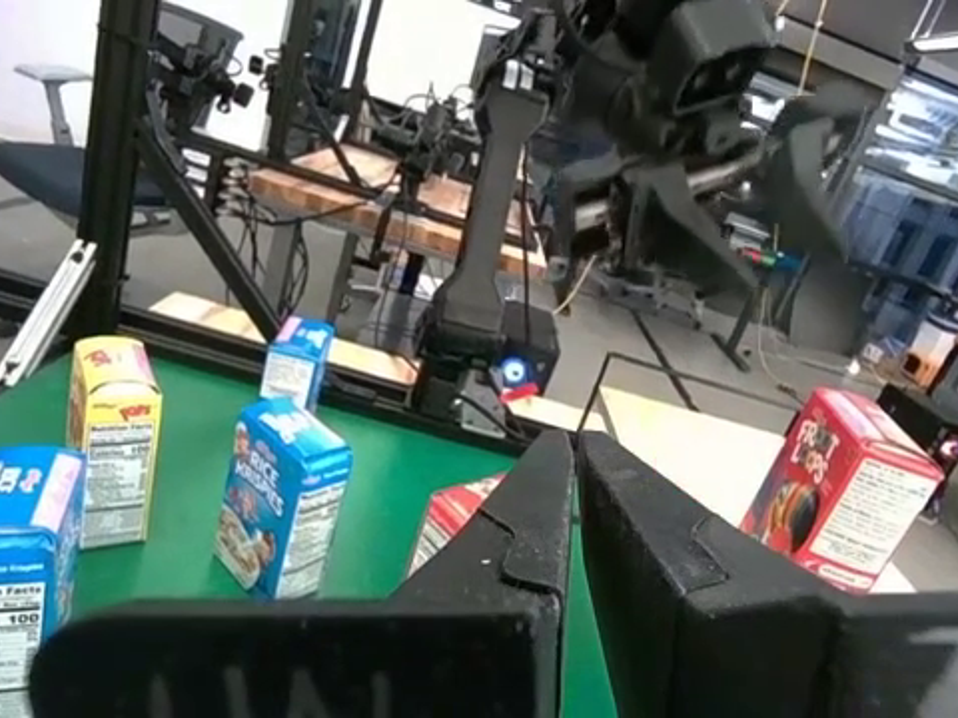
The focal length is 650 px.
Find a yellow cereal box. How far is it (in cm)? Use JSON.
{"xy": [114, 395], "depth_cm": 39.4}
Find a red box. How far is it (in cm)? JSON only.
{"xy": [855, 477], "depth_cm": 30.2}
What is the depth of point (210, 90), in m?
1.880
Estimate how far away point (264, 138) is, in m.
2.074
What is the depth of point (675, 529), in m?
0.071
